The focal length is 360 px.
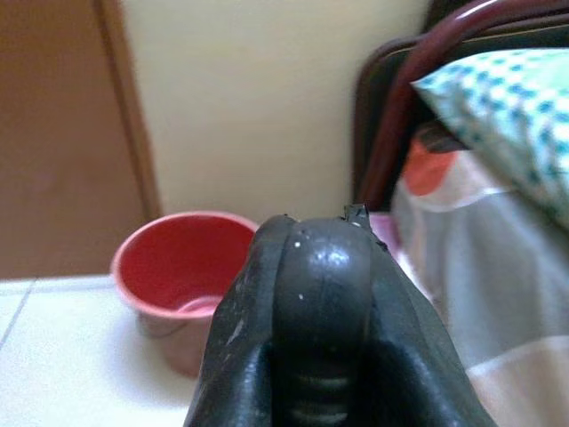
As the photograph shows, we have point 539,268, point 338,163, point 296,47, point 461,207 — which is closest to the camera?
point 539,268

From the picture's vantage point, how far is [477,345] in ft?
1.457

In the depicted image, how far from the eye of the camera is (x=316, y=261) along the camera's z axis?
0.060 metres

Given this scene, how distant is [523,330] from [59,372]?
35.51 inches

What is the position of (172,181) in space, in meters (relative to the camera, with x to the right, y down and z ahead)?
(-0.255, -0.061, 0.820)

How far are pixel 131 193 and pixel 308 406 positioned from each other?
2.784 feet

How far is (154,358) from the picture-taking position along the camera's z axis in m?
0.843

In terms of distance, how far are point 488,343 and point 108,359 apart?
790 mm

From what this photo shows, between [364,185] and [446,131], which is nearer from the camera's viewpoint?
[446,131]

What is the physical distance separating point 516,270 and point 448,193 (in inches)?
5.86

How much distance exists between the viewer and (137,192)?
82.8 cm

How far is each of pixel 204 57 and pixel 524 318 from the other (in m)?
0.620

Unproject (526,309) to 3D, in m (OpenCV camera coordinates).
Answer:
(0.261, 0.108, 0.385)

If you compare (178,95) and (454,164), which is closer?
(454,164)

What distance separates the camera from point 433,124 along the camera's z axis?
576 millimetres

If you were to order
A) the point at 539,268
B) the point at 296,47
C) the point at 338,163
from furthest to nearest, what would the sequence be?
the point at 338,163, the point at 296,47, the point at 539,268

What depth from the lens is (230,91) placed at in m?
0.692

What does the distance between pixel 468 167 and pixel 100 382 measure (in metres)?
0.850

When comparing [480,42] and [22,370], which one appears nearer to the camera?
[480,42]

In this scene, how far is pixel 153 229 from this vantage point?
0.737m

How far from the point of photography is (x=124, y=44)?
62.5cm

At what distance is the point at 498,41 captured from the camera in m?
0.555

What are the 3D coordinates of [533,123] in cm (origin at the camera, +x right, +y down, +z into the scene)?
(27.1, -9.2, 38.9)
